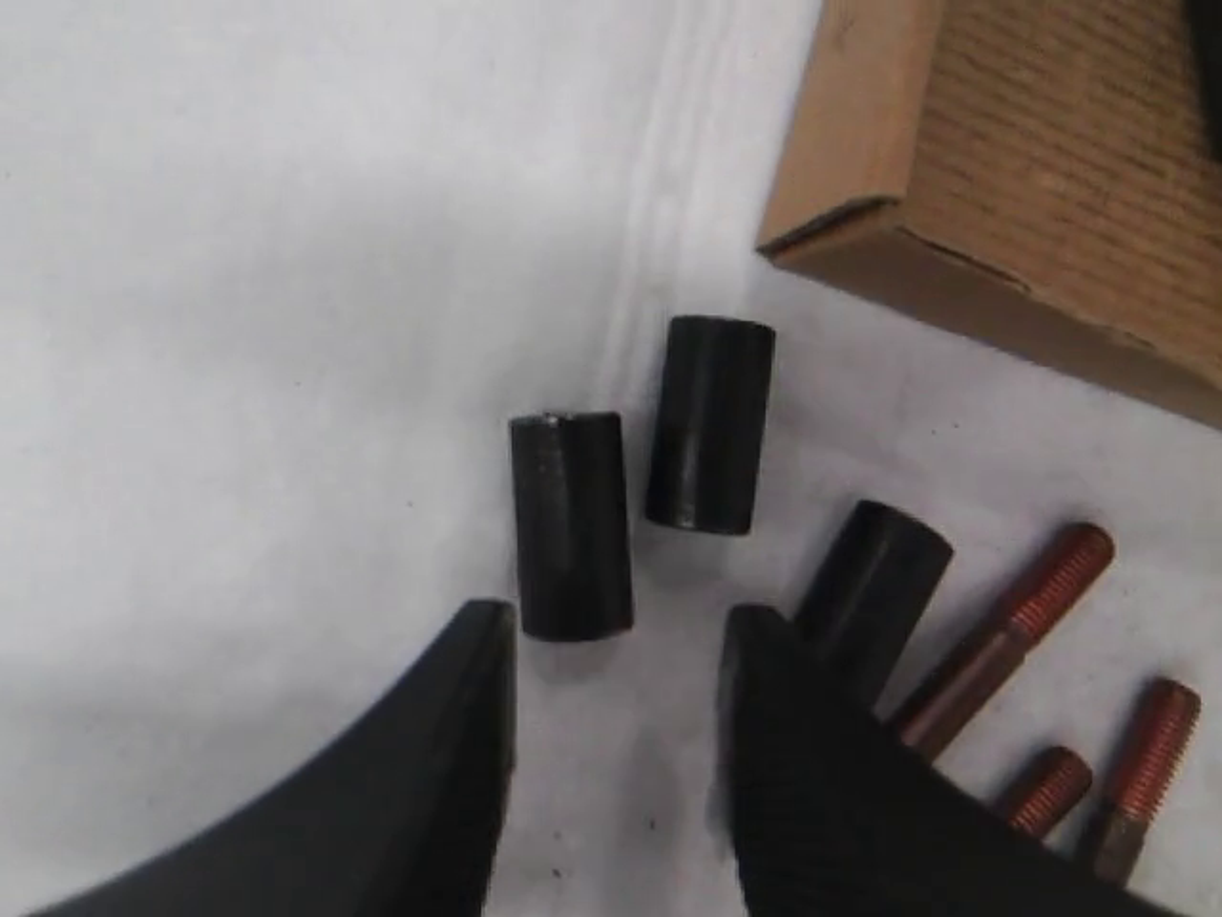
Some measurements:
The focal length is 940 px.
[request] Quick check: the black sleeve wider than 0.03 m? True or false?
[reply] False
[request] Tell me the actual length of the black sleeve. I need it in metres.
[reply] 0.03 m
